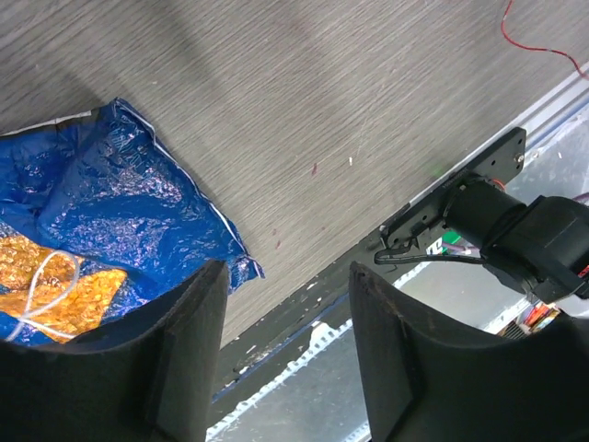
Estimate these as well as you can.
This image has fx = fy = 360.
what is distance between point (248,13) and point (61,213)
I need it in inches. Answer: roughly 5.7 inches
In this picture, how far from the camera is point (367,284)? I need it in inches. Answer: It's about 4.5 inches away.
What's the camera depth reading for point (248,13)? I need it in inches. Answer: Roughly 7.9 inches from the viewpoint.
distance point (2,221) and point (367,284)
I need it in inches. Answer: Somewhere around 7.0 inches.
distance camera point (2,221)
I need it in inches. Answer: Roughly 6.9 inches from the viewpoint.
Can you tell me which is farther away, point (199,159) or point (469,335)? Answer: Probably point (199,159).
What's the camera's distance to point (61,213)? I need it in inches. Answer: It's 6.8 inches away.
